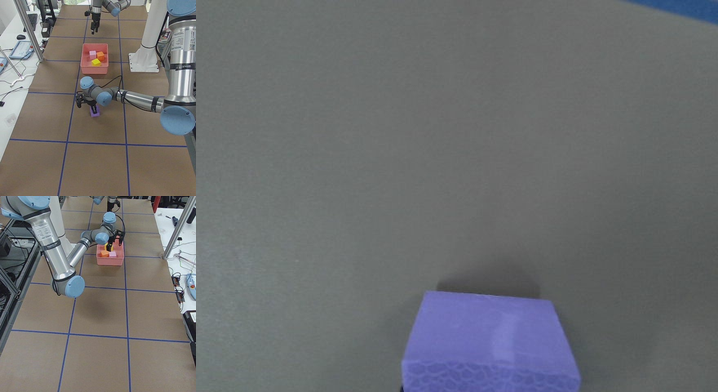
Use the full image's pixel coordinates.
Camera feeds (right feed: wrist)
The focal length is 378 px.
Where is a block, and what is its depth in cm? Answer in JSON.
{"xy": [489, 344], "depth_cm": 13.7}
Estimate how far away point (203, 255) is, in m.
0.20
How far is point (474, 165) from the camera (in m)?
0.18
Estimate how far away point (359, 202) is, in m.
0.19
